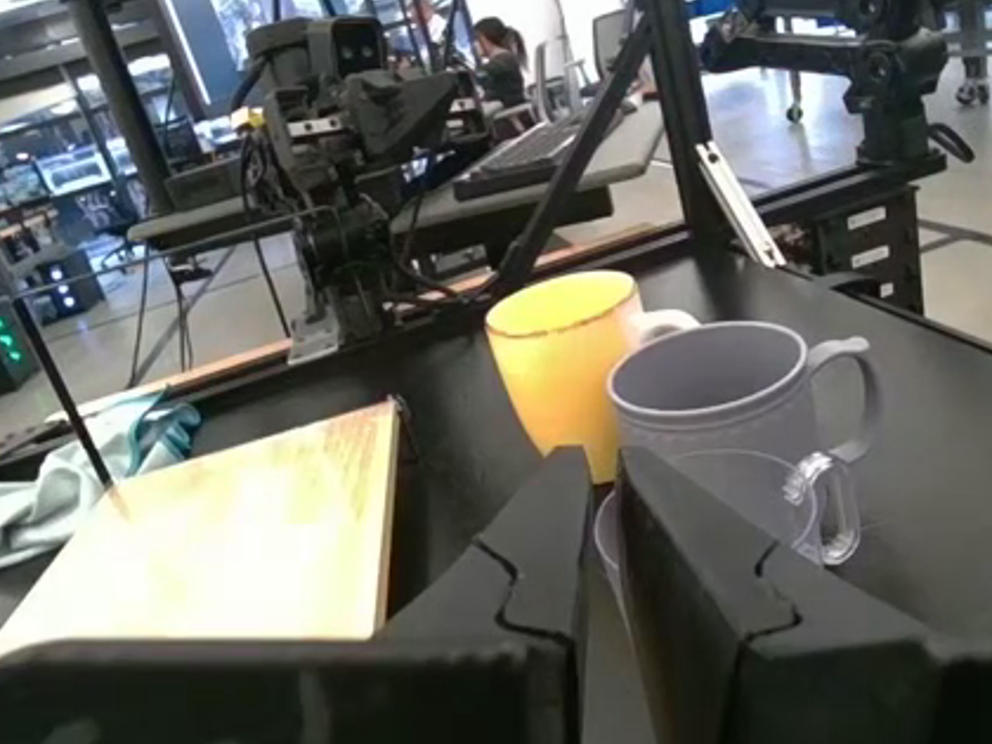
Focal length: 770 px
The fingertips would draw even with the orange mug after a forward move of 271 millimeters.
